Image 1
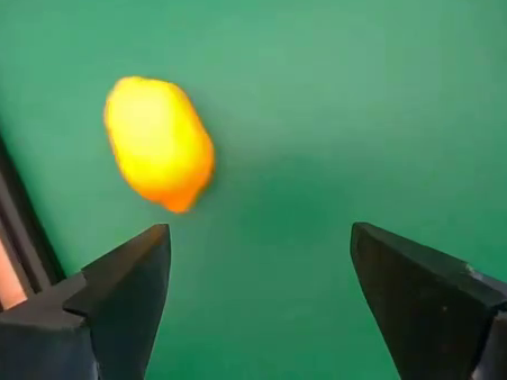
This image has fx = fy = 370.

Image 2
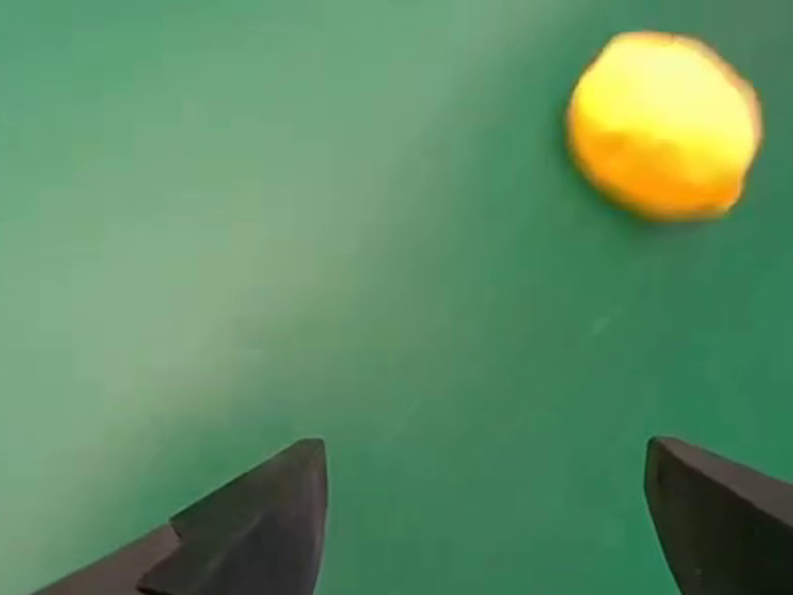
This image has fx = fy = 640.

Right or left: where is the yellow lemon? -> right
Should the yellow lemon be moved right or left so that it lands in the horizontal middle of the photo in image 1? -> right
